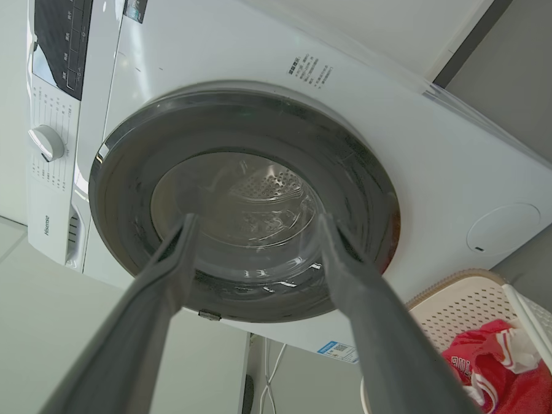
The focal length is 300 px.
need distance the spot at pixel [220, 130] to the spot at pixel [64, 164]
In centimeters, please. Roughly 29.5 centimeters
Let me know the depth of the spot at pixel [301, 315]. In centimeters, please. Roughly 62.4 centimeters
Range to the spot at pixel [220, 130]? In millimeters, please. Roughly 380 millimeters
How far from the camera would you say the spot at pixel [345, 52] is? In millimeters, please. Roughly 363 millimeters
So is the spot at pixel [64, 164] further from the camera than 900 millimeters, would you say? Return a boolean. False
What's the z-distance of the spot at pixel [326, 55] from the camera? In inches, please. Roughly 14.4 inches
